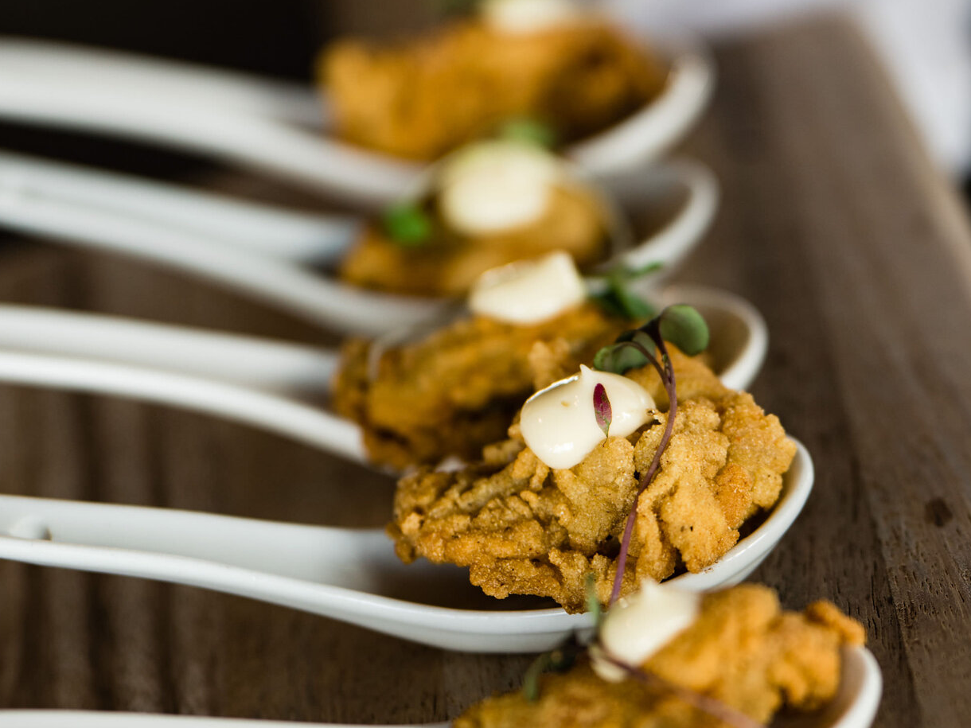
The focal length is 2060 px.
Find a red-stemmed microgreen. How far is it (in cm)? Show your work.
Location: (660, 360)
Opposite edges: (610, 606), (667, 305)
Size in the image = sqrt((667 - 610)^2 + (606 - 305)^2) = 306 px
True size ≈ 4.6 cm
Distance = focal length * true size / size in the image = 2060 * 4.6 / 306 = 31.0 cm
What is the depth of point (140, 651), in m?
0.330
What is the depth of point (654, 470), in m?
0.288
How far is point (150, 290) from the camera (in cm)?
42.7
